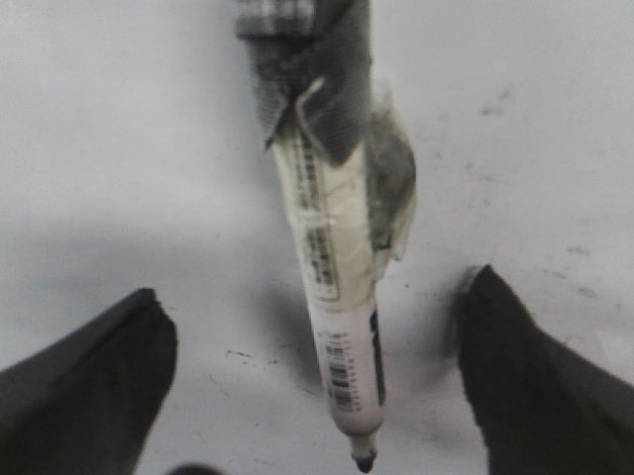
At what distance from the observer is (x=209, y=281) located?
13.6cm

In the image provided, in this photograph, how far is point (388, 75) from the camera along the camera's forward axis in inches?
4.04

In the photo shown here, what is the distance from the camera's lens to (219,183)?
121 millimetres

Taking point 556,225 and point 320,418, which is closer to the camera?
point 556,225

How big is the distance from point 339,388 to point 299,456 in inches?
2.61

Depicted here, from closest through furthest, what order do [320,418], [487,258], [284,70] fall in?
[284,70] < [487,258] < [320,418]

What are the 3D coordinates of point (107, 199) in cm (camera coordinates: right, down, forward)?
(-5.5, -0.4, 12.9)

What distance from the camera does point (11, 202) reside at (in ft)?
0.44

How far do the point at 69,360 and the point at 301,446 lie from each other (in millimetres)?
99

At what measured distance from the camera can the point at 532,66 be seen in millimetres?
97

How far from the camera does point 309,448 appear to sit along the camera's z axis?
0.528 ft

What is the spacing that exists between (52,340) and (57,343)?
0.252 ft

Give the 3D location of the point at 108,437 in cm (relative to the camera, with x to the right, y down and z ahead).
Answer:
(-3.9, 4.2, 9.2)

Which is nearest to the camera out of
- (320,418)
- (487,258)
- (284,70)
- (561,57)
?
(284,70)

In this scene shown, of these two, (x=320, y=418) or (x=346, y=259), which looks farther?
(x=320, y=418)

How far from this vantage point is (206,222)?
127mm

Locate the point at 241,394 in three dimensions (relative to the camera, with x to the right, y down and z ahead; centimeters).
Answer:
(-2.4, 5.7, 15.4)

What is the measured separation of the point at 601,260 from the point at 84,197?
12.9cm

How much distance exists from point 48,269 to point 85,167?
39 millimetres

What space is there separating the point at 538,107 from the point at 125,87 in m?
0.09

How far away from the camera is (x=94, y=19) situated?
10.7 cm

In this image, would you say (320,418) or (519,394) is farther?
(320,418)

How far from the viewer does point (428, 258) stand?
121mm
